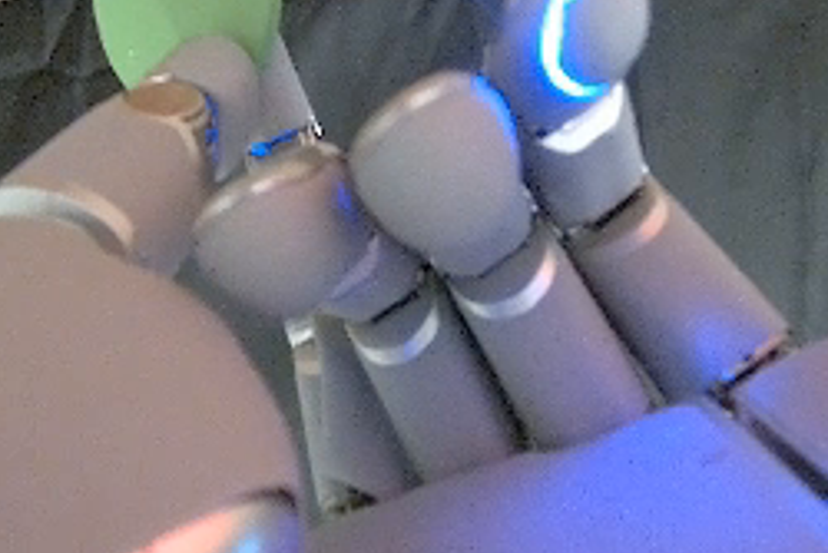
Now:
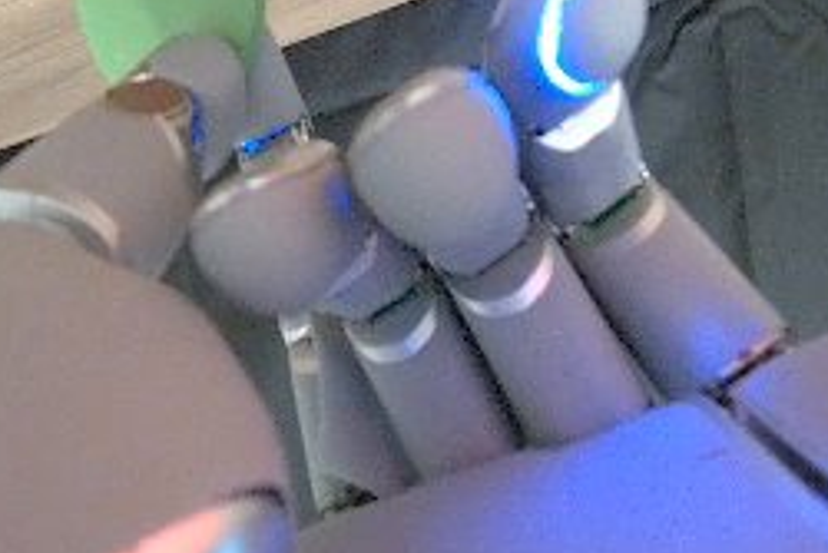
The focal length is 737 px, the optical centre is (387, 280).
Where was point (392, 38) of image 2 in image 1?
out of view
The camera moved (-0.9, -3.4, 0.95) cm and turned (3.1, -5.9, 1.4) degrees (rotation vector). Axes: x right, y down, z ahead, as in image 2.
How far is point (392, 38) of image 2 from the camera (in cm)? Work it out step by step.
In image 1: out of view, so can't triangulate
Estimated depth ≈ 51.1 cm
